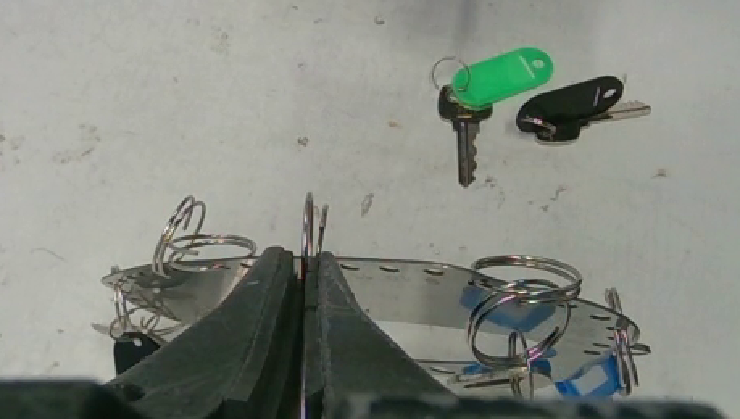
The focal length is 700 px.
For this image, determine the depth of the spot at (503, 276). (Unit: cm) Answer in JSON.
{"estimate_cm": 28.8}

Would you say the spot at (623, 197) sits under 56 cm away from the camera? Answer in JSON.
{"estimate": true}

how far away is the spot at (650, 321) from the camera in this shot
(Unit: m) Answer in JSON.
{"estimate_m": 0.276}

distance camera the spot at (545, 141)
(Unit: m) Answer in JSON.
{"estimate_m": 0.311}

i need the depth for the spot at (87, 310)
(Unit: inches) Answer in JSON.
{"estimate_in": 11.6}

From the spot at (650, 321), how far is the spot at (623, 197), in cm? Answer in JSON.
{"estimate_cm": 5.3}

